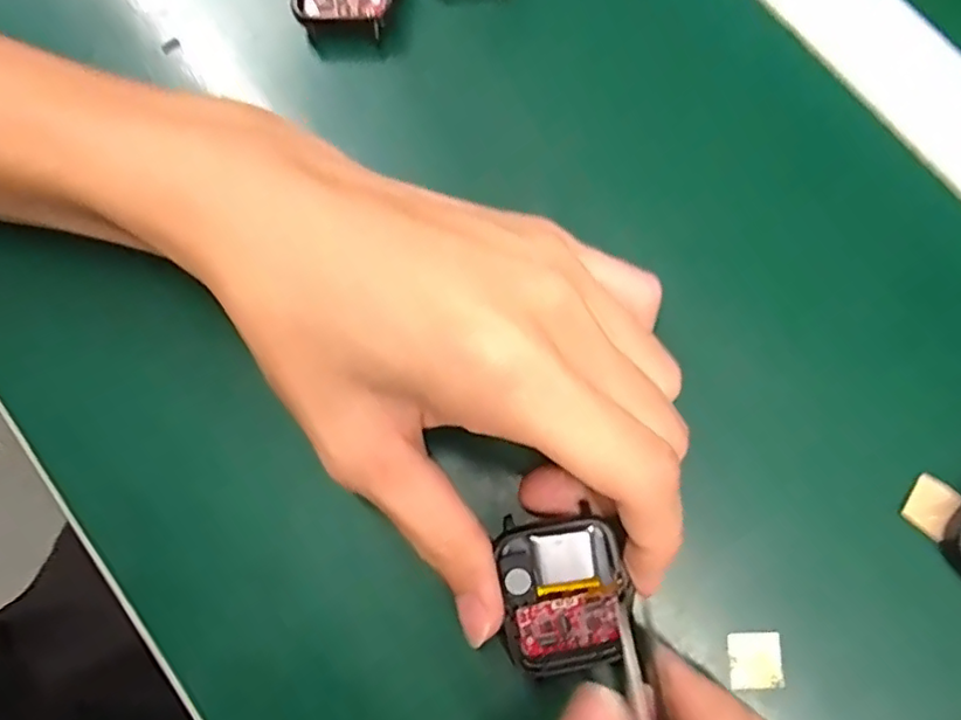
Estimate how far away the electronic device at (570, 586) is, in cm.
19.8
